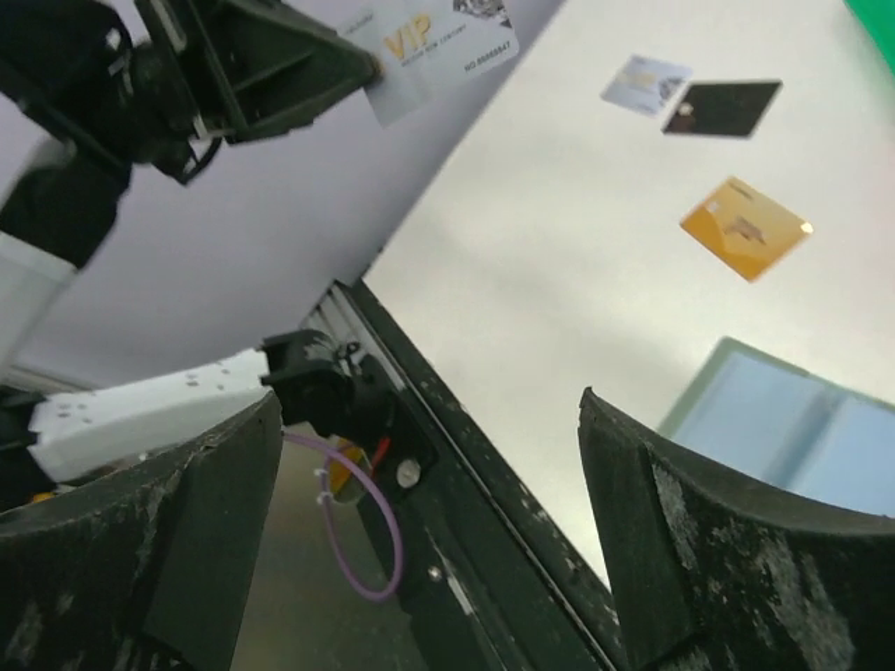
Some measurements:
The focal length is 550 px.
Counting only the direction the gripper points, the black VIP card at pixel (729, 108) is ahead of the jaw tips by 357 millimetres.
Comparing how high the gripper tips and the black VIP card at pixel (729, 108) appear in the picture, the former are lower.
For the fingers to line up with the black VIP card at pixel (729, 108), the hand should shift 241 millimetres to the right.
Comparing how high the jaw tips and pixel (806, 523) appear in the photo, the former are higher.
